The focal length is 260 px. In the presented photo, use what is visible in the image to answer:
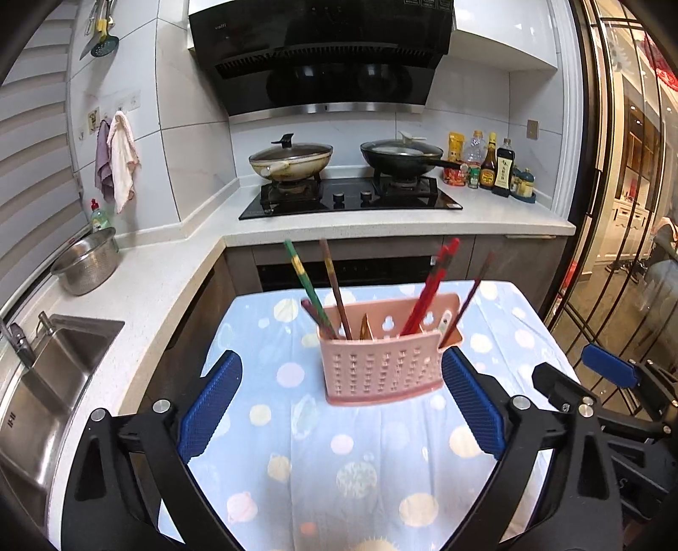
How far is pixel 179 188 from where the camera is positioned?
672 mm

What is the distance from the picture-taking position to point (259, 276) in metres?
0.829

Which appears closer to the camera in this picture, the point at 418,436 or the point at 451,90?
the point at 418,436

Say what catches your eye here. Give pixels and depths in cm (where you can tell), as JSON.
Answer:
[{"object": "black pan", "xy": [403, 157], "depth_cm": 80.9}, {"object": "steel colander", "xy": [87, 263]}, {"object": "pink perforated utensil holder", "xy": [382, 365], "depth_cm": 29.4}, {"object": "blue dotted cloth", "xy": [360, 466], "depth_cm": 26.7}, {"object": "cream wok", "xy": [290, 159], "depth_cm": 79.5}, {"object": "white counter", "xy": [403, 221], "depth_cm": 73.7}]

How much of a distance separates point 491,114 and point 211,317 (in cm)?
154.1

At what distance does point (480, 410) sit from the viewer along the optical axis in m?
0.071

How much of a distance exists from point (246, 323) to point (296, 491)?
333mm

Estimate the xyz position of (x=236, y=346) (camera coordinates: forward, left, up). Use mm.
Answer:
(443, 190, -131)

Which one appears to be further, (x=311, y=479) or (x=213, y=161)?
(x=213, y=161)

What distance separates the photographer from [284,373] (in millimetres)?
395

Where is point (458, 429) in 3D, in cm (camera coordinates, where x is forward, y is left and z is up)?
(29.6, -16.9, -21.9)

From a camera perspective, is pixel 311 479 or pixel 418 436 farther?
pixel 418 436

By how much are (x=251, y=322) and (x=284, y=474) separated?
12.06 inches

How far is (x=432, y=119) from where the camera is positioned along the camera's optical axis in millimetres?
1049

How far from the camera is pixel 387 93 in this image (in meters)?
0.907

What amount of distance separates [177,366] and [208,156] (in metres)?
0.790

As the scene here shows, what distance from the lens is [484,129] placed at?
1.059 metres

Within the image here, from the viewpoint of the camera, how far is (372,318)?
33.3cm
